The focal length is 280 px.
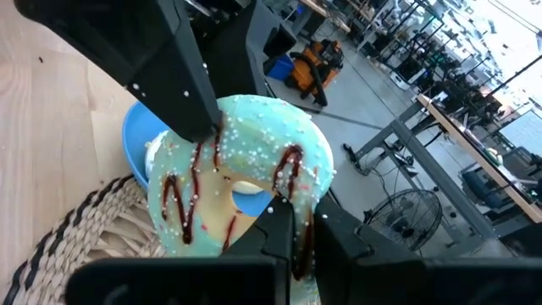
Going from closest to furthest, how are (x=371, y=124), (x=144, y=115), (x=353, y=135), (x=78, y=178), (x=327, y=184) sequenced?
(x=327, y=184) < (x=78, y=178) < (x=144, y=115) < (x=353, y=135) < (x=371, y=124)

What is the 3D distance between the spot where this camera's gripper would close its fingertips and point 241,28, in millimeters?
90

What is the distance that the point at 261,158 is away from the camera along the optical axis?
0.298ft

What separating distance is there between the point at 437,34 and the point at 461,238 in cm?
317.4

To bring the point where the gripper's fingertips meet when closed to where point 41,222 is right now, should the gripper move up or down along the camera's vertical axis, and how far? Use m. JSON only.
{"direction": "down", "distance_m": 0.033}

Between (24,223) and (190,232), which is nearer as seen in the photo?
(190,232)

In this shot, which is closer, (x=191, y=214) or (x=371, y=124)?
(x=191, y=214)

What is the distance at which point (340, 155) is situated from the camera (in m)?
2.632

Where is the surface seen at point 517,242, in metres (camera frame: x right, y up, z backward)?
(2.005, -0.722, -2.226)

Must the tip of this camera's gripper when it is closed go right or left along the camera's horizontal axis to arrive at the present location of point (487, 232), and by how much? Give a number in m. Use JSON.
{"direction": "right", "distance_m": 1.683}

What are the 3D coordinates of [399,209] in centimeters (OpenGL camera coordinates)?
(78.3, -34.2, -168.9)

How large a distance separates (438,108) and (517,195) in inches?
32.91

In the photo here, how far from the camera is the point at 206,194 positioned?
100mm

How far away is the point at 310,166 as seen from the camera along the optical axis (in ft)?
0.293

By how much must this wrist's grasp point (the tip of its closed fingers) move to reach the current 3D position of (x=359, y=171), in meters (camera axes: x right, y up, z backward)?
(0.835, -0.149, -2.562)

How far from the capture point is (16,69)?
27.3cm

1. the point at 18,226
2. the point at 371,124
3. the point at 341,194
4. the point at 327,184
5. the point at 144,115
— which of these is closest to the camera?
the point at 327,184

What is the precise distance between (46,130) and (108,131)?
0.052 metres

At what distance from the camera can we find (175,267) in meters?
0.034

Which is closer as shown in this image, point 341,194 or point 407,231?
point 407,231

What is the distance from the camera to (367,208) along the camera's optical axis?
2291 millimetres

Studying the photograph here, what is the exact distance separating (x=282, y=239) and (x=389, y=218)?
5.898ft

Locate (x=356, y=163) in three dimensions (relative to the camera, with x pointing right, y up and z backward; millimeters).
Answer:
(837, -87, -2721)

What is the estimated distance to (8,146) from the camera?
22.4 cm

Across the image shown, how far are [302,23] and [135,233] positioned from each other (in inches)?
120.37

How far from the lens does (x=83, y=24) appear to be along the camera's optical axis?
95 millimetres

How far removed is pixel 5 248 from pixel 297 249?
21.7cm
